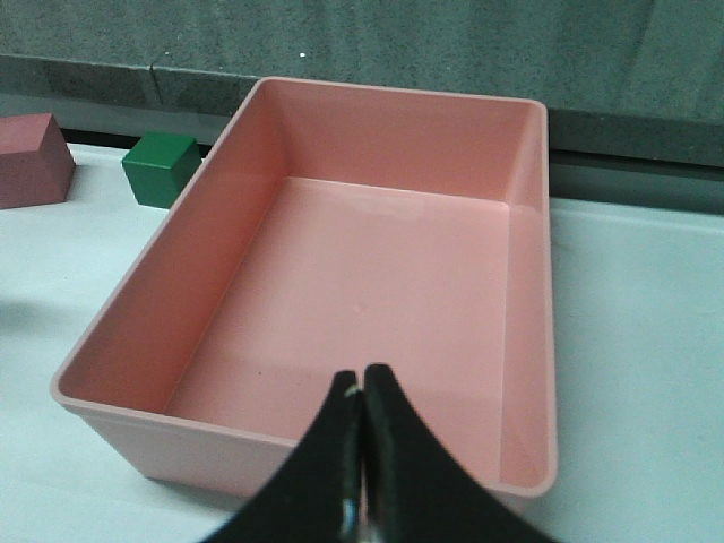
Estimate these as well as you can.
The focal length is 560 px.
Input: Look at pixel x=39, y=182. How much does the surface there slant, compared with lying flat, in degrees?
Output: 87 degrees
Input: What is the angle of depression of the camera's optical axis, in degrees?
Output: 47 degrees
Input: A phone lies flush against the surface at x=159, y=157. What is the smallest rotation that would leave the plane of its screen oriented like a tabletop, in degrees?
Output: 5 degrees
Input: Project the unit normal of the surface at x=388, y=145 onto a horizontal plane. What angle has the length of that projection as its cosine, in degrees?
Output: 2 degrees
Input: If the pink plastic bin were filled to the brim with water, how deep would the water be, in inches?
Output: 3.8 in
